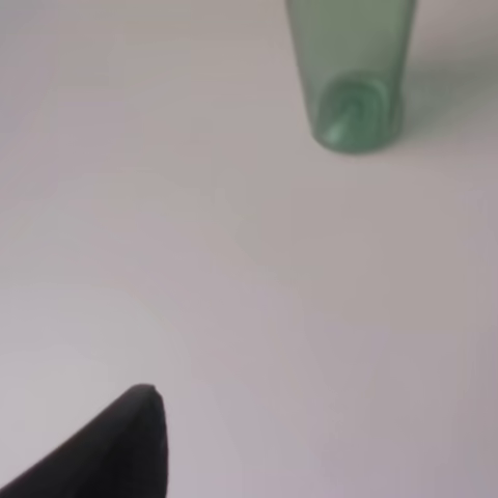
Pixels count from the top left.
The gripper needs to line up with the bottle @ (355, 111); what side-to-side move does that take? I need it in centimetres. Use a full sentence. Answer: Compared with the fingertips, the bottle @ (355, 111) sits off to the side by 1.3 cm right.
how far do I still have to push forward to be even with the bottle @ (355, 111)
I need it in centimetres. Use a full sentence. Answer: In the pointing direction, the distance still to close between the jaws and the bottle @ (355, 111) is 26.2 cm.
